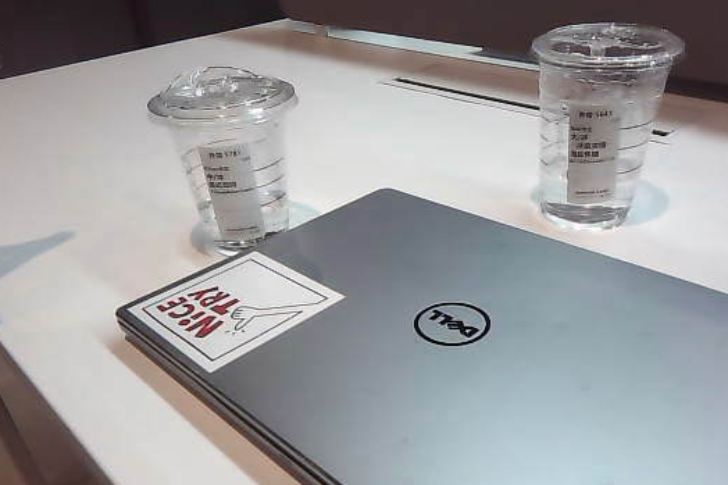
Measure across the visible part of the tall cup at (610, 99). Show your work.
True span ≈ 13.6 cm
Edge pixels: (606, 22), (617, 224)
Span in pixels = √((617 - 606)² + (224 - 22)²) = 202 px
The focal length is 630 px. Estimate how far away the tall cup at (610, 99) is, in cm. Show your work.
Distance from the camera = focal length × true span / span in pixels = 630 × 13.6 / 202 = 42.4 cm
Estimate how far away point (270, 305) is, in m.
0.359
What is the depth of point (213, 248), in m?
0.473
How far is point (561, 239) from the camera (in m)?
0.452
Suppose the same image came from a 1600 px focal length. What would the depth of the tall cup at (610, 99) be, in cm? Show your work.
Distance from the camera = focal length × true span / span in pixels = 1600 × 13.6 / 202 = 107.7 cm
